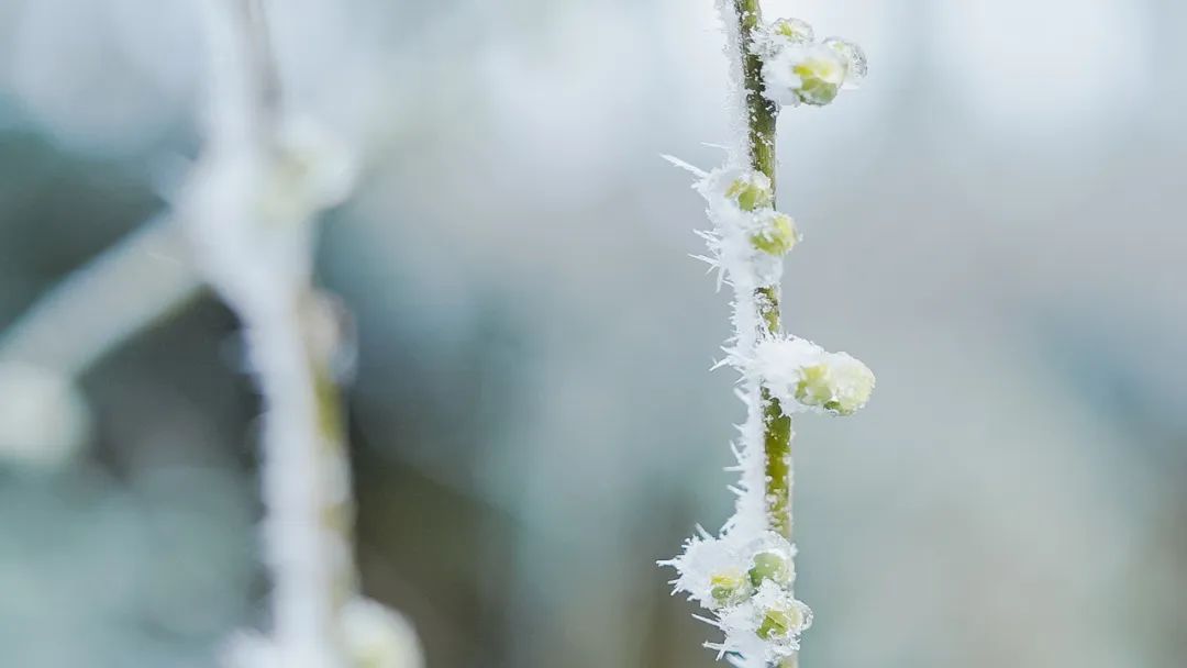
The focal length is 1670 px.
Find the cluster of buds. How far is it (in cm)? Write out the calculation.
Position in the image: (746, 592)
Edge pixels: (697, 538), (798, 649)
Size in the image = sqrt((798 - 697)**2 + (649 - 538)**2) = 150 px
True size ~ 1.2 cm
Depth = focal length * true size / size in the image = 1670 * 1.2 / 150 = 13.4 cm
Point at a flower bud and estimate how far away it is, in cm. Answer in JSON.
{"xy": [835, 385], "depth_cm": 13.4}
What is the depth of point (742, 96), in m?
0.129
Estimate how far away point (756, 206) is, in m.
0.131
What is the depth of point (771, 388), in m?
0.133
